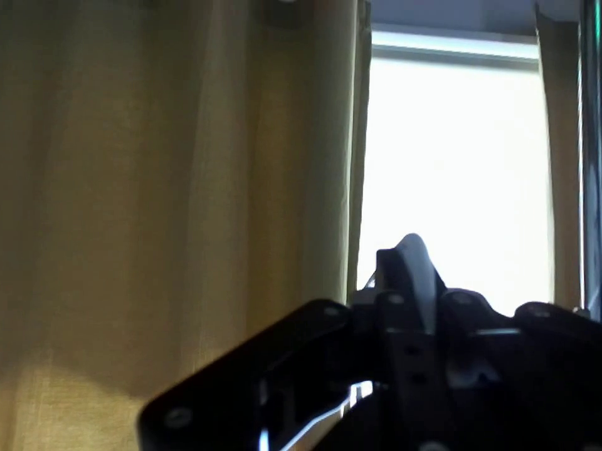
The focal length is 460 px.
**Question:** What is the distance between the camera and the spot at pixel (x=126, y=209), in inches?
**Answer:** 39.0 in

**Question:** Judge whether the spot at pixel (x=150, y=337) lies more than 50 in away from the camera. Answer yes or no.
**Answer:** No

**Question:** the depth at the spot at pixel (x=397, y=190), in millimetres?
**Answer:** 1101 mm

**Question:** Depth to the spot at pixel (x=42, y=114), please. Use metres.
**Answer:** 1.016 m

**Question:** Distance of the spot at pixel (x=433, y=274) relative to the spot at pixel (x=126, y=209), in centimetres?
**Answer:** 94.3 cm

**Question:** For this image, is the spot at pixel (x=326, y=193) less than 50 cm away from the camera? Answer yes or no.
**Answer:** No

